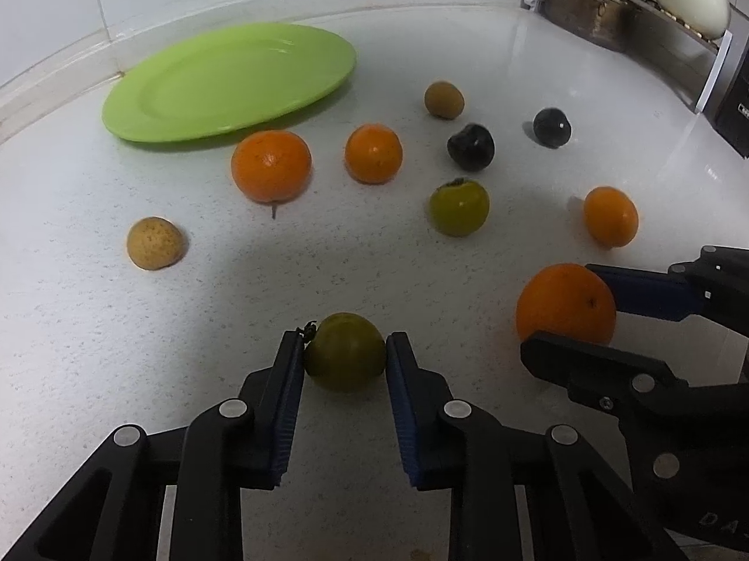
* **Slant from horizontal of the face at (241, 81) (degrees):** 0
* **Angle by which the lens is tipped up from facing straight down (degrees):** 33
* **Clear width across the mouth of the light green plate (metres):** 0.190
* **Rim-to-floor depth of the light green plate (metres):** 0.015
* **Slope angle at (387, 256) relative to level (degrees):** 0
